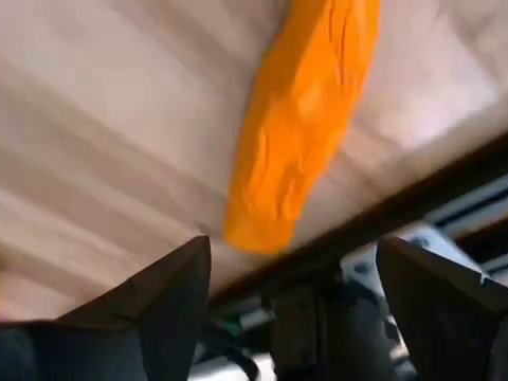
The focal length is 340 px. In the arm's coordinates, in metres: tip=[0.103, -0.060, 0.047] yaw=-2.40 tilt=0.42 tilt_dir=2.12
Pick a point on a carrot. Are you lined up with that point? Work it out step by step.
Carrot: pixel (301, 111)
Going straight down, the gripper lands at: (301, 171)
Offset right in the picture ≈ -0.003 m
Offset up in the picture ≈ 0.025 m
Picture right, in the arm's axes = (cos(yaw), sin(yaw)) = (cos(-2.40), sin(-2.40)) = (-0.737, -0.675)
Picture up, in the arm's axes = (-sin(yaw), cos(yaw)) = (0.675, -0.737)
Move = offset right × picture right + offset up × picture up = -0.003 × (-0.737, -0.675) + 0.025 × (0.675, -0.737) = (0.019, -0.016) m
Goal = tip + move = (0.103, -0.060) + (0.019, -0.016) = (0.122, -0.076) m
Length of the move = √(0.019² + (-0.016)²) = 0.025 m
Lined up (within 0.02 m)? 0.025 ≥ 0.02, so no
